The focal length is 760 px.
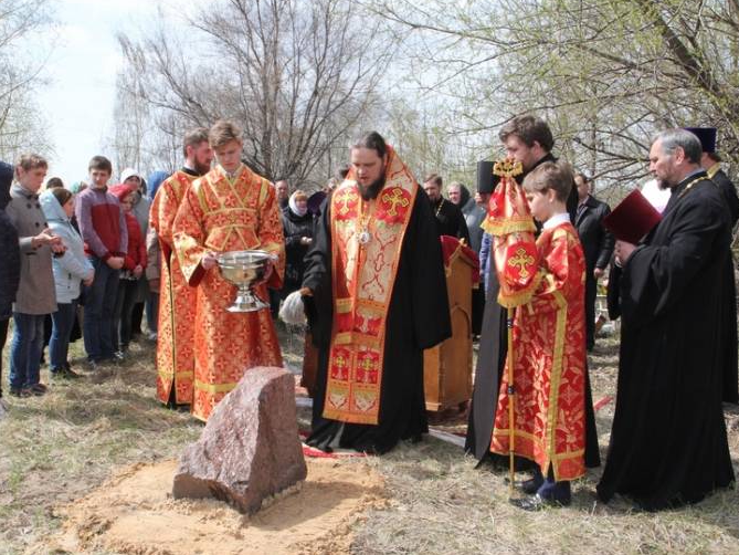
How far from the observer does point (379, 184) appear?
4.98 meters

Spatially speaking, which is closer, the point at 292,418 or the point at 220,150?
the point at 292,418

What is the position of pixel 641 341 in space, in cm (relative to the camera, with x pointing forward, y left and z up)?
(396, -138, -32)

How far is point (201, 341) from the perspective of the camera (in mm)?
5472

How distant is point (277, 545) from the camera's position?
3.51m

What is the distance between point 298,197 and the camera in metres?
8.94

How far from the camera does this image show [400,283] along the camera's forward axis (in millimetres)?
4989

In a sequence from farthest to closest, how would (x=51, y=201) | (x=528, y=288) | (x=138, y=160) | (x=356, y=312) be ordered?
1. (x=138, y=160)
2. (x=51, y=201)
3. (x=356, y=312)
4. (x=528, y=288)

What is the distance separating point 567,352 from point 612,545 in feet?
3.03

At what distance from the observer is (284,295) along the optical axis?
31.0 feet

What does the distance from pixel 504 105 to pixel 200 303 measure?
4.95 metres

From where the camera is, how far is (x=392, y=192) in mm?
4972

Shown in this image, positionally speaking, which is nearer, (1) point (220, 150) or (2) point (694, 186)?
(2) point (694, 186)

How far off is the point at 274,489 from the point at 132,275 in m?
4.21

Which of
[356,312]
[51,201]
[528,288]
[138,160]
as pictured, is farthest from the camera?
[138,160]

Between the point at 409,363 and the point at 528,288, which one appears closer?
the point at 528,288

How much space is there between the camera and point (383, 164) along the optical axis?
4.98 meters

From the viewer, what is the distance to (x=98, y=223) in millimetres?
7058

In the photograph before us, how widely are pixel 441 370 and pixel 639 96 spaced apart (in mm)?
4282

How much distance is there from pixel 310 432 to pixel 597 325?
16.9 ft

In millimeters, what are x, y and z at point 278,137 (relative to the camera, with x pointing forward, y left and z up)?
(24370, 2917, 4492)

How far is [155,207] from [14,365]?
66.1 inches

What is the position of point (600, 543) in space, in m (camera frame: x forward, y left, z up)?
(3.61, -1.07, -1.24)
